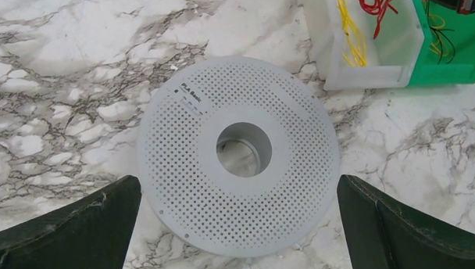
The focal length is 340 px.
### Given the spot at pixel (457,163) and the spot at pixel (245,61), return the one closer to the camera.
the spot at pixel (245,61)

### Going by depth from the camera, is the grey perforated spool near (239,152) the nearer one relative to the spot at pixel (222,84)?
no

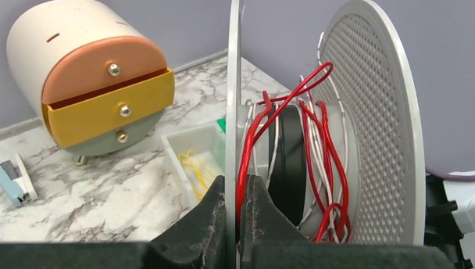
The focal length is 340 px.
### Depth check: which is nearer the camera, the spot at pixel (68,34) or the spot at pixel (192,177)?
the spot at pixel (68,34)

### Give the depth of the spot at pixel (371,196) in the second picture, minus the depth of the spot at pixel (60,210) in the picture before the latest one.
3.7 centimetres

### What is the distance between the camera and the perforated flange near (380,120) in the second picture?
13.6 centimetres

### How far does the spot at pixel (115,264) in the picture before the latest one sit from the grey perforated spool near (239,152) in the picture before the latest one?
27.7 centimetres

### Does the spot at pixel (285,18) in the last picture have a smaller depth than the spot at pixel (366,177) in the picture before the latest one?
no

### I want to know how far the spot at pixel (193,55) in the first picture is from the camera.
42.1 centimetres

